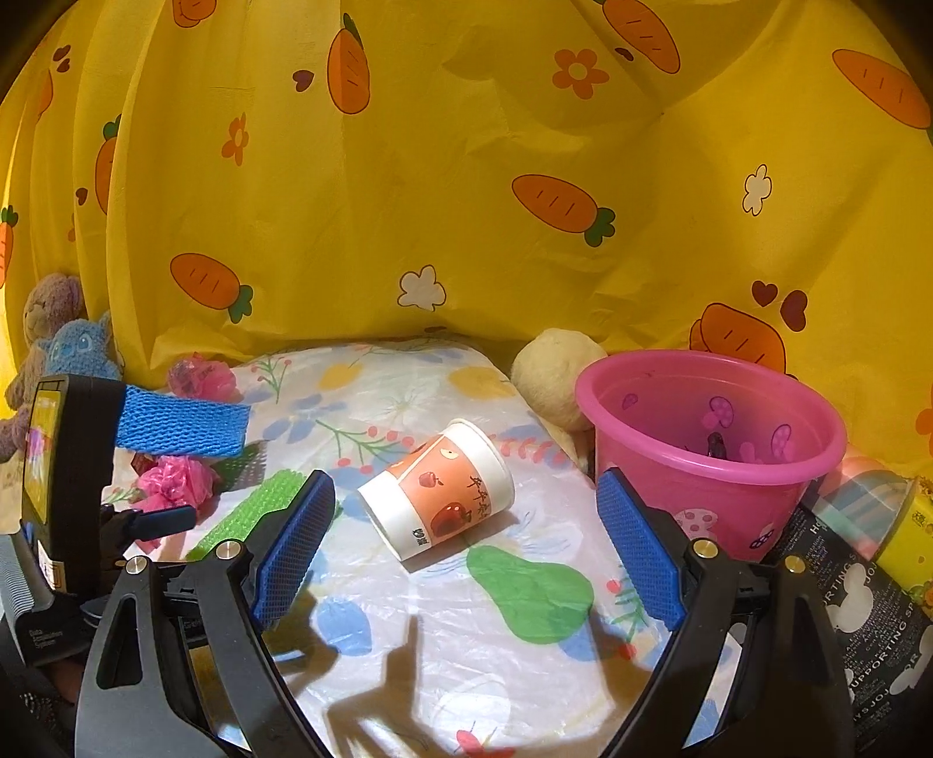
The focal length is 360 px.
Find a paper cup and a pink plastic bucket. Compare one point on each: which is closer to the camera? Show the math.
Paper cup: pixel (448, 485), depth ≈ 19.8 cm
Pink plastic bucket: pixel (656, 406), depth ≈ 34.5 cm
Compare the depths: 19.8 < 34.5
Closer to the camera: paper cup
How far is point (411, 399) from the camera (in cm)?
38.3
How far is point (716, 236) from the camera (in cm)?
37.1
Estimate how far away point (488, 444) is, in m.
0.212
